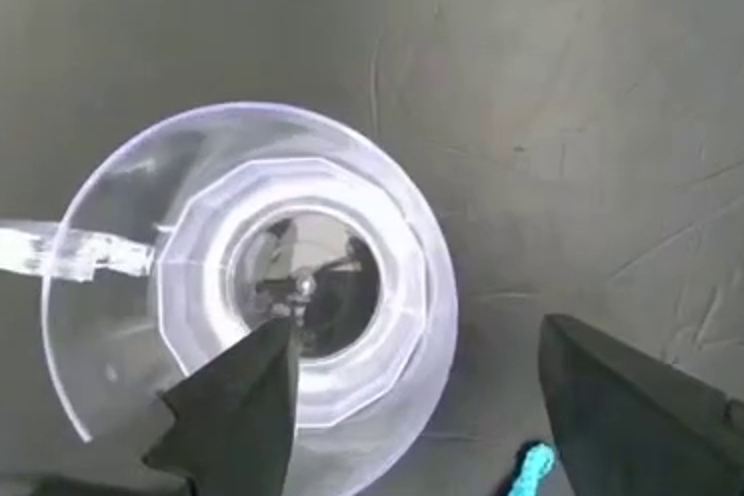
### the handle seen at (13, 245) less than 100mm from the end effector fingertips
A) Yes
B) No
A) Yes

